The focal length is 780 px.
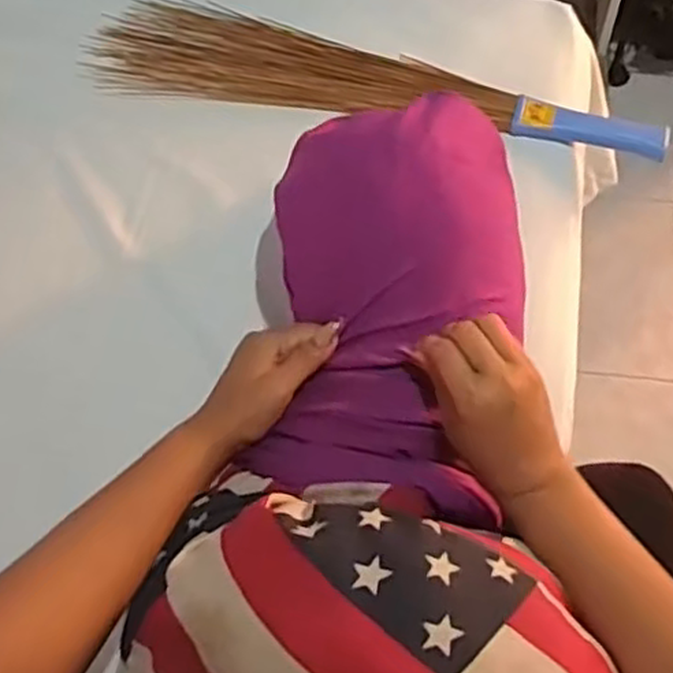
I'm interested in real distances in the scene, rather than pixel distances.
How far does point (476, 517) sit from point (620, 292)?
1.052m

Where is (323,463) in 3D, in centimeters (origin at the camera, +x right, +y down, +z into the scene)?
(-0.8, 8.7, 55.7)

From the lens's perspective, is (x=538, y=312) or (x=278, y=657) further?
(x=538, y=312)

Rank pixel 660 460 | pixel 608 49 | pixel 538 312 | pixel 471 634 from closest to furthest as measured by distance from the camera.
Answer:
pixel 471 634 < pixel 538 312 < pixel 660 460 < pixel 608 49

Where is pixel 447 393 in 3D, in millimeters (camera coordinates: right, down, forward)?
(73, 37, 511)

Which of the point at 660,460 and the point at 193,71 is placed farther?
the point at 660,460

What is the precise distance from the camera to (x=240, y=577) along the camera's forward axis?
44.2cm

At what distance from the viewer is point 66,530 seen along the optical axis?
0.505m

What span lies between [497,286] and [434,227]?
0.067 metres

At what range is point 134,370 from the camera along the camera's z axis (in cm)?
82.2

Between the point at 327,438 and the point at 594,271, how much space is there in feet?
3.545

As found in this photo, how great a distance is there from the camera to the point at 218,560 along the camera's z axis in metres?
0.467

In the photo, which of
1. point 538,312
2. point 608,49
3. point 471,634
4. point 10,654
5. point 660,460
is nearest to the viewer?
point 471,634

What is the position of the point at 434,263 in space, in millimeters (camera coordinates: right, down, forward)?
(72, -54, 568)

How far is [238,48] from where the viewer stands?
90.3cm

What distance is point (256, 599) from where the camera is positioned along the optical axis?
0.427m

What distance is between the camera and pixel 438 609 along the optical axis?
0.408 metres

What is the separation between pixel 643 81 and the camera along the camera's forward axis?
1719mm

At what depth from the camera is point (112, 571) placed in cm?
49.9

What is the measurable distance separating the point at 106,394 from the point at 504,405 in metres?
0.466

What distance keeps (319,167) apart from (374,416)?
224 mm

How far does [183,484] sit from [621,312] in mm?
1144

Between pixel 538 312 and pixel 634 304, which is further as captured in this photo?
pixel 634 304
